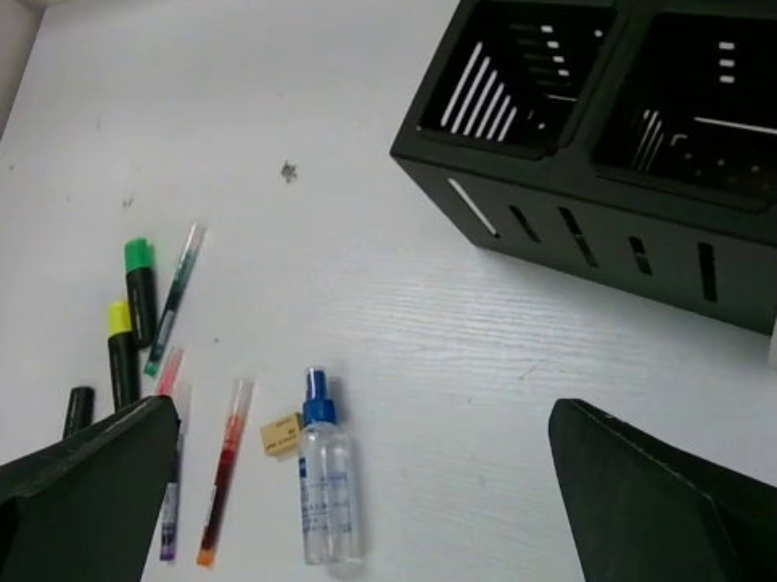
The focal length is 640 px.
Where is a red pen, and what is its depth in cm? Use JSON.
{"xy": [242, 396], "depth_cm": 49.3}
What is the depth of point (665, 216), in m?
0.252
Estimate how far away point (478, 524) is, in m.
0.378
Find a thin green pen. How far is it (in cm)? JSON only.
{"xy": [195, 237], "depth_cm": 56.9}
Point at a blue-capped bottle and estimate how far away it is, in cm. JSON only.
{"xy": [327, 494], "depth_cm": 41.8}
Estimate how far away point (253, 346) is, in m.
0.501
